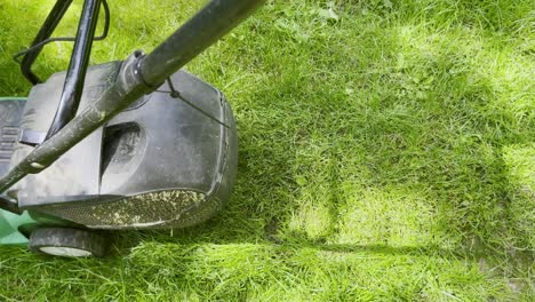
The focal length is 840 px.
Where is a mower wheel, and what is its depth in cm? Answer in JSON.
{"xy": [68, 243], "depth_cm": 169.2}
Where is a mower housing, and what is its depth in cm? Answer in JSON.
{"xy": [133, 156], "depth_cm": 157.4}
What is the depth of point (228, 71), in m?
2.006
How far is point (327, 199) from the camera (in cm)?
186.8
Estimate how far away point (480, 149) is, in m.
1.905
